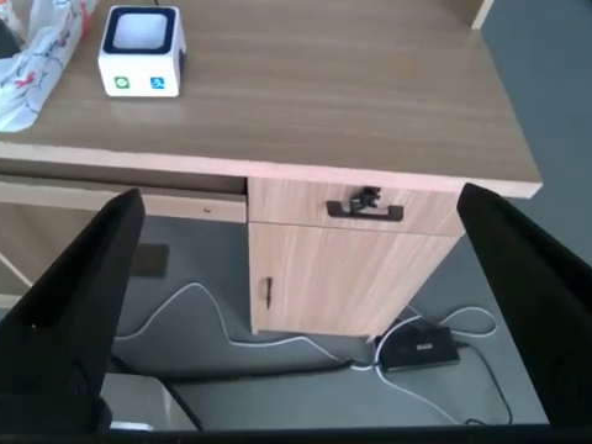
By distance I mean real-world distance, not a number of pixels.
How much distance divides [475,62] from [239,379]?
894 mm

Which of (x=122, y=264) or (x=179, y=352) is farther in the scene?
(x=179, y=352)

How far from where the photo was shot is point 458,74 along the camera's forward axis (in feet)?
2.002

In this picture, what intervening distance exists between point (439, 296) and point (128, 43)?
1095 millimetres

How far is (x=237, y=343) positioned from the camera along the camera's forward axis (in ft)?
3.619

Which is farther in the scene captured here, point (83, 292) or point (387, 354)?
point (387, 354)

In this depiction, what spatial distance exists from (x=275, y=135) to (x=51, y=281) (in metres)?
0.449

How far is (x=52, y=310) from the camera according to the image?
7.8 cm

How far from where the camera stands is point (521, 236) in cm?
10.0

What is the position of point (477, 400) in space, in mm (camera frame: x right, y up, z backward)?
(489, -481, -1112)

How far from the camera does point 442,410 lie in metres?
1.086

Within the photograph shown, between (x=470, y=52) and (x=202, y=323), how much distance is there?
0.902 metres

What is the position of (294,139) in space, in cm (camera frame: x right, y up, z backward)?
(-0.3, 10.5, -51.1)

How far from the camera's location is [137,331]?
107.8 cm

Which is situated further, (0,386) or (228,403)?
(228,403)

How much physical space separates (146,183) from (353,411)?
82.1 cm

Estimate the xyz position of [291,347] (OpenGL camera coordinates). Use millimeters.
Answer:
(-13, -348, -1121)

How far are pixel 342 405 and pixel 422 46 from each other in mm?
867

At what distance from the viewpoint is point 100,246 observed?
91 mm

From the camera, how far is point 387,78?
0.592m

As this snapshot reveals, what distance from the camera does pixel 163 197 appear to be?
0.561m

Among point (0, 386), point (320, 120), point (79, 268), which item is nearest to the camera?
point (0, 386)

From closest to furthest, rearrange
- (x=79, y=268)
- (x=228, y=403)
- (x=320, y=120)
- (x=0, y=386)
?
(x=0, y=386), (x=79, y=268), (x=320, y=120), (x=228, y=403)
